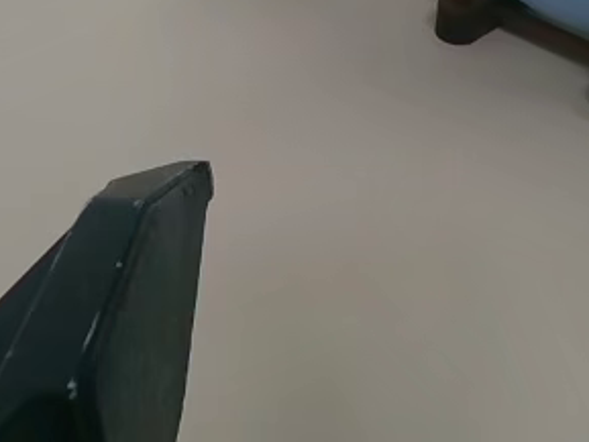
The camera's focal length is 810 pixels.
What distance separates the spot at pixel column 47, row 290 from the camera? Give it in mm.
70 millimetres.
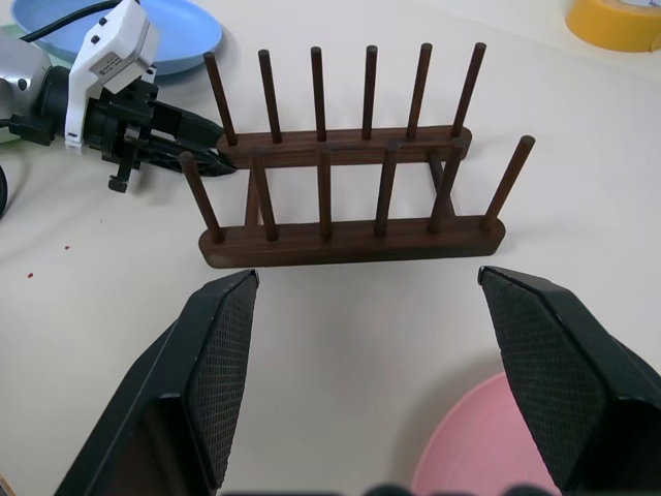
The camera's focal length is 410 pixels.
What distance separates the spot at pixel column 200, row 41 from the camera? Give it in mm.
433 millimetres.
